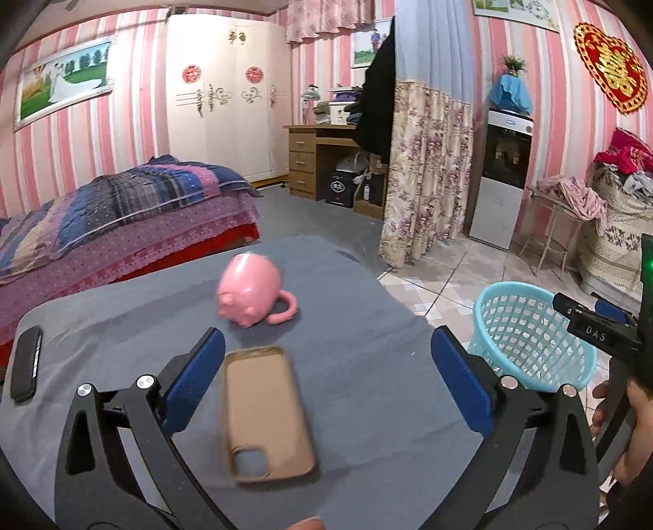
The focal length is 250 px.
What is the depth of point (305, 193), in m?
2.44
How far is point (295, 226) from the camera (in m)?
1.83
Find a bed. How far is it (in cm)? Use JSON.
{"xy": [122, 212], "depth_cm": 79.7}
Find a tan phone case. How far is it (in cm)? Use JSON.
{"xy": [265, 412], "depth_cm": 20.0}
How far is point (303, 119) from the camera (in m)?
2.58
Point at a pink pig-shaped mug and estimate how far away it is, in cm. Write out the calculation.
Pixel: (250, 292)
Edge pixels: (251, 252), (259, 322)
Span in the image = √((259 − 251)² + (322 − 252)²) = 70 px
True span ≈ 8.6 cm
Depth = focal length × true span / span in the image = 250 × 8.6 / 70 = 30.7 cm
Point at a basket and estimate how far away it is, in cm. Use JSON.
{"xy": [526, 338], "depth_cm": 37.4}
